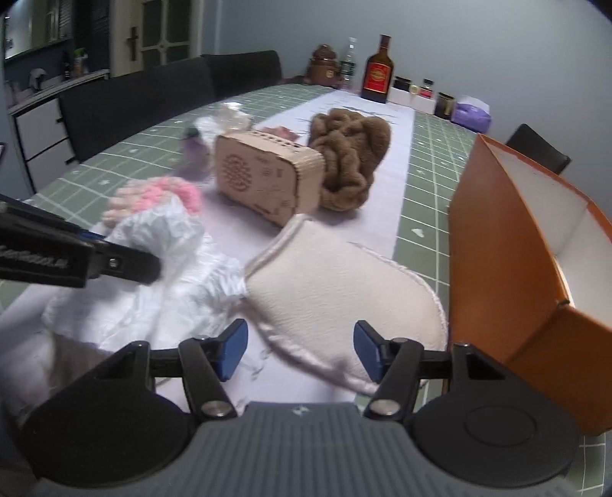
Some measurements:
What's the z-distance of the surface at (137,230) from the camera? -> about 14.4 centimeters
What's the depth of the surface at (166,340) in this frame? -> about 13.4 centimeters
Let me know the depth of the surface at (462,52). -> about 73.7 centimeters
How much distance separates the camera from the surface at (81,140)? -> about 35.4 centimeters
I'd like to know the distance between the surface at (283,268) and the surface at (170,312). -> about 8.8 centimeters
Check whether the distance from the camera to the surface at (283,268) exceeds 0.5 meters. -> no
